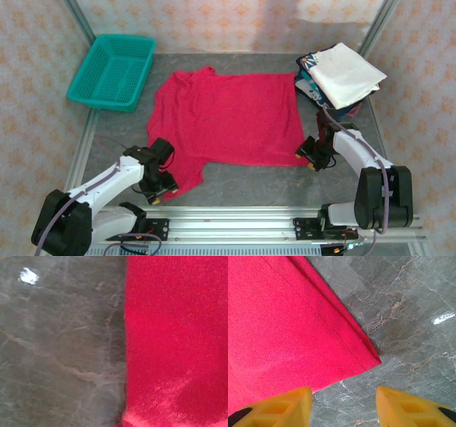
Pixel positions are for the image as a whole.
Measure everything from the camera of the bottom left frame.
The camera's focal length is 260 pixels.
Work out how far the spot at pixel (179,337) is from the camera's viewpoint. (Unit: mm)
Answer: ~77 millimeters
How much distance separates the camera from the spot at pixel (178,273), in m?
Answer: ~0.069 meters
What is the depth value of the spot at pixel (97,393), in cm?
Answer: ~9.0 centimeters
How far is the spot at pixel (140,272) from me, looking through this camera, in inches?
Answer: ~2.8 inches
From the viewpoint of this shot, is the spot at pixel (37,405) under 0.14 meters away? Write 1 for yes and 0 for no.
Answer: 1
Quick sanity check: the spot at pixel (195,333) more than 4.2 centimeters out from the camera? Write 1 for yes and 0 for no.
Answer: 1
